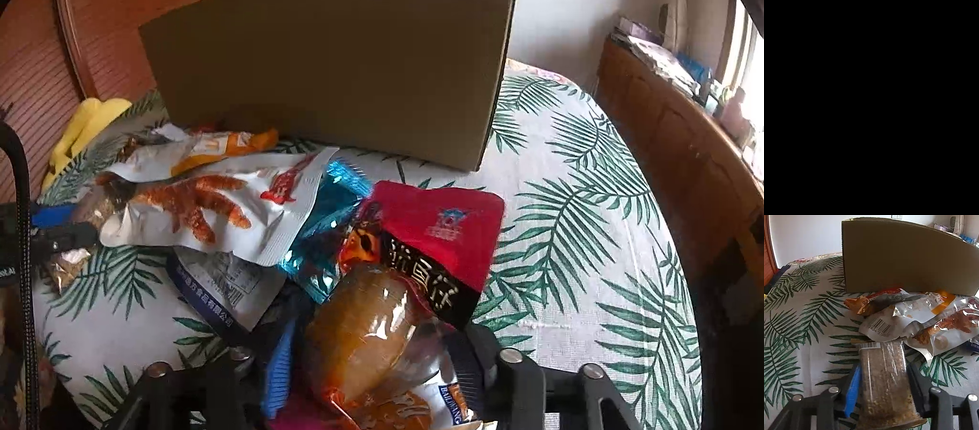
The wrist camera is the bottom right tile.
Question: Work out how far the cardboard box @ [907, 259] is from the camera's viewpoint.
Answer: about 17.1 centimetres

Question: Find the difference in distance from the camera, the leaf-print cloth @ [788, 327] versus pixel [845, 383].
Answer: about 7.8 centimetres

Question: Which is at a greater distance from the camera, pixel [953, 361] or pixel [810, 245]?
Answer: pixel [810, 245]

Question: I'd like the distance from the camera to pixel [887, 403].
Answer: about 8.7 centimetres

